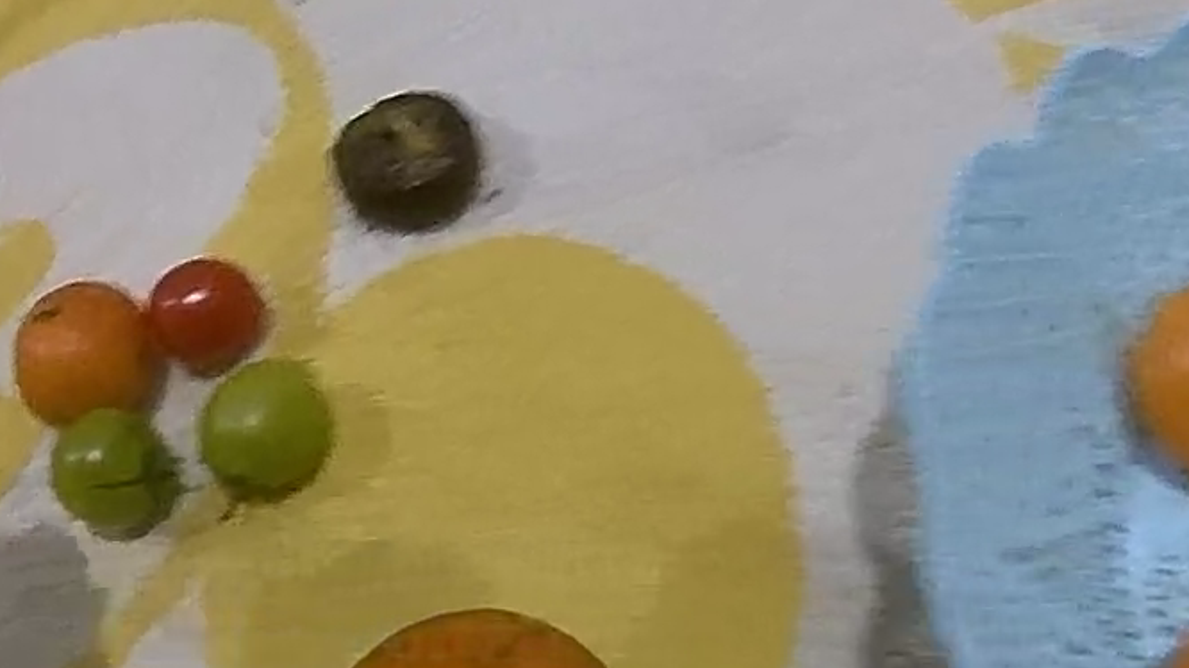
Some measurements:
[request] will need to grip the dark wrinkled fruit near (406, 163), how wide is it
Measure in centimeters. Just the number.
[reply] 3.6
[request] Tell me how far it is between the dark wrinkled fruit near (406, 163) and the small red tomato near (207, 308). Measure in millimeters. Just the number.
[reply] 60
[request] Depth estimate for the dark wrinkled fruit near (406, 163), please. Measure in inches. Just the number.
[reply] 10.3
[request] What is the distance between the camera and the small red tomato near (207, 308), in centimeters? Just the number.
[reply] 25.7
